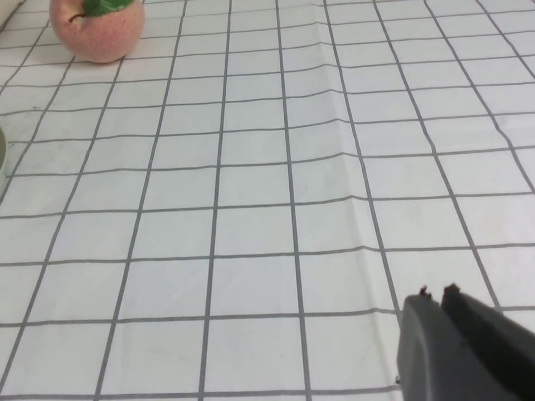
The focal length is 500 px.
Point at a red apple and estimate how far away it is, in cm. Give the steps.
Position in the image: (100, 37)
Endpoints: (54, 31), (141, 31)
Apparent span = 141 - 54 = 87 px
True span ≈ 7.2 cm
Depth = focal length × true span / apparent span = 500 × 7.2 / 87 = 41.4 cm
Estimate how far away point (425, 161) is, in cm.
32.7
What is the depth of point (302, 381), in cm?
22.9
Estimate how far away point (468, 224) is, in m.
0.28
